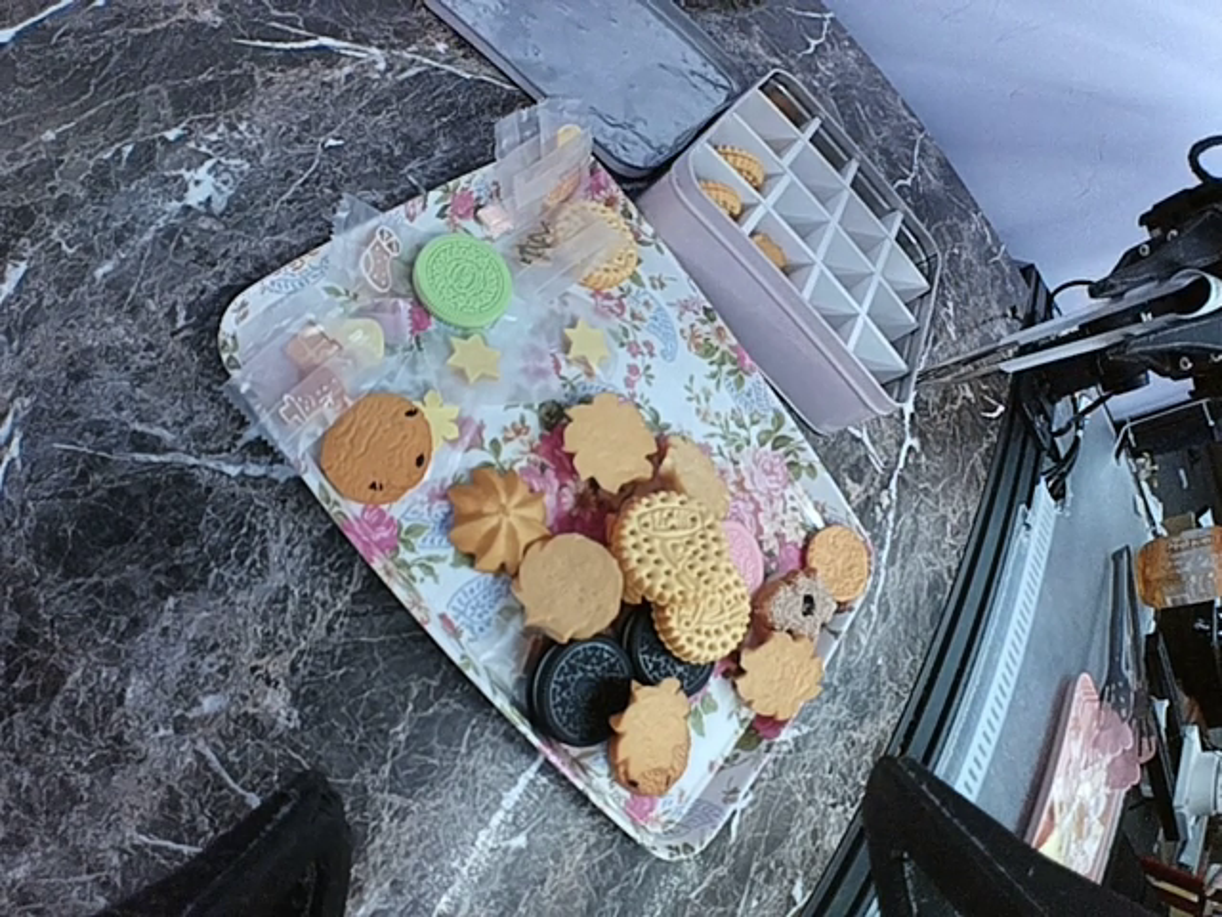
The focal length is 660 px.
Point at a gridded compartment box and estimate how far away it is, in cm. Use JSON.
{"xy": [863, 266], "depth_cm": 35.0}
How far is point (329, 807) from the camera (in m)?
0.087
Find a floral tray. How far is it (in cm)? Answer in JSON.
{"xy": [676, 362], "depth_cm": 32.5}
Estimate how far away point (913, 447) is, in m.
0.429
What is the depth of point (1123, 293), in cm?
19.4
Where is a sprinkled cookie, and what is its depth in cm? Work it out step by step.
Pixel: (375, 457)
Edge pixels: (348, 412), (410, 489)
Size in the image = √((410 − 348)² + (489 − 412)²) = 99 px
Actual size ≈ 3.7 cm
Depth = focal length × actual size ÷ size in the image = 660 × 3.7 ÷ 99 = 24.7 cm
